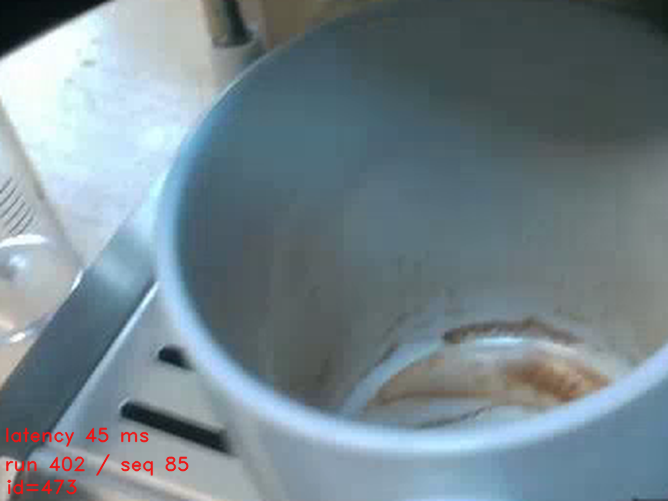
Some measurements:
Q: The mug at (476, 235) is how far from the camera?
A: ~0.217 metres.
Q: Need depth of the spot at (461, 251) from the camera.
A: ~0.220 metres.
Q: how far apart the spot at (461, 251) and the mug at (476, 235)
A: ~0.005 metres.
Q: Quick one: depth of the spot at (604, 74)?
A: ~0.179 metres.
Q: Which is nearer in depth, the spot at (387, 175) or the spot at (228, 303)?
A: The spot at (228, 303).
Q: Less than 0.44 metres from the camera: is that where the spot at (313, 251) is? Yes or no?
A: Yes.
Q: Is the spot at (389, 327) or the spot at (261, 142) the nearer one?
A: The spot at (261, 142).
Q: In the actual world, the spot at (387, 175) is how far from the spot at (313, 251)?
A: ~0.018 metres.
